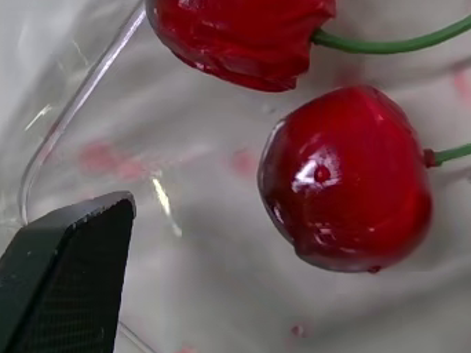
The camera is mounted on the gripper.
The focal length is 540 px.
- grip width for the red cherry seen at [342, 174]: 3.0 cm.
